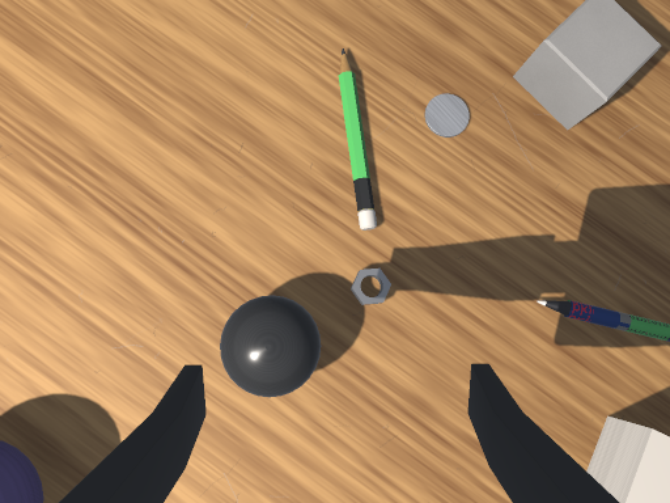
1. What forward advance puts the fingertips level with the block seen at column 632, row 463, in centimetres?
5.5
2. Given the gripper's current pointing direction, how far ahead of the fingertips is the pen seen at column 610, row 318, in centimetres?
10.1
3. Is the pencil seen at column 356, row 146 within a radius of 30 centimeters around the gripper fingertips?
yes
4. Need to know: does aligning with the block seen at column 632, row 463 require a leftward move of the jaws?
no
